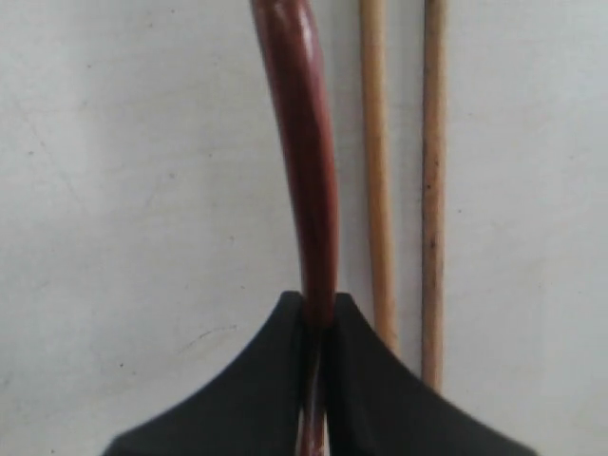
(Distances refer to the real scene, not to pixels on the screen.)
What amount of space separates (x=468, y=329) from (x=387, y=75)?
0.092 m

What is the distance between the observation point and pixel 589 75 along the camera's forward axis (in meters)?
0.157

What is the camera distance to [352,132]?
0.449ft

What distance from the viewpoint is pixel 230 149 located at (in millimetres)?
128

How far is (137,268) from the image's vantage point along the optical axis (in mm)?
127

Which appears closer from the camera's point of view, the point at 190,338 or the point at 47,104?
the point at 47,104

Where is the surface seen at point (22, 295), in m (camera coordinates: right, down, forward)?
(-0.072, 0.022, 0.121)

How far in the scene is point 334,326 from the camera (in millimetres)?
97

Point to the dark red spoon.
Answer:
(304, 142)

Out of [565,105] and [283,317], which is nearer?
[283,317]

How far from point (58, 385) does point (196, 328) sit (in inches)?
1.52

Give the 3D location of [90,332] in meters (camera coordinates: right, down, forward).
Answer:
(-0.057, 0.033, 0.127)

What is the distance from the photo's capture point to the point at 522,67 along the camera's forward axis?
149mm

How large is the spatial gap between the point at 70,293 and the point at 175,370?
0.120ft

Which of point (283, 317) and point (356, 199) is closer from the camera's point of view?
point (283, 317)

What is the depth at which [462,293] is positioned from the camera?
160 mm

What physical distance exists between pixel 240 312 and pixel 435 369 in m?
0.073

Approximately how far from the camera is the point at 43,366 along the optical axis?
0.126m
